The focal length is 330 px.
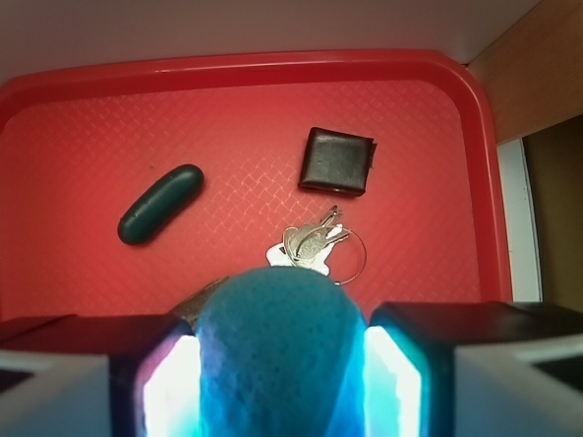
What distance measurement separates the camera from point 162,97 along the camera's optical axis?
24.4 centimetres

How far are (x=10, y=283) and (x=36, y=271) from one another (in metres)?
0.025

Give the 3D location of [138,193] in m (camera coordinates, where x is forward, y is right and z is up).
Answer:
(0.238, -0.116, 0.019)

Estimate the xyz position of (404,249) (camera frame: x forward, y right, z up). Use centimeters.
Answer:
(25.8, 8.8, -2.4)

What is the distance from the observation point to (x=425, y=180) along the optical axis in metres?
0.264

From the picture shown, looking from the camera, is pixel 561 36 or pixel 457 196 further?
pixel 457 196

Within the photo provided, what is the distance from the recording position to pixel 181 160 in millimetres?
243

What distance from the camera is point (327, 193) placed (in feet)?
0.832

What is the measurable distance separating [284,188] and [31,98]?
0.213 m

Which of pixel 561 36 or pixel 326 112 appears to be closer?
pixel 561 36

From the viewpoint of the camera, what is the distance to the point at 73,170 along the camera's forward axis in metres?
0.234

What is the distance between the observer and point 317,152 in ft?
0.760

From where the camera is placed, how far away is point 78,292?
0.229 meters

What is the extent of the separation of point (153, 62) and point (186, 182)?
9.9 centimetres

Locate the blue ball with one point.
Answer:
(279, 357)

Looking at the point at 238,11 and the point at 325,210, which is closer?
the point at 238,11

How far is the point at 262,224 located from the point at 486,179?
0.180 m

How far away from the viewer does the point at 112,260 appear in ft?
0.765

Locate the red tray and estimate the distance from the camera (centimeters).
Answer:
(67, 105), 23.6 centimeters
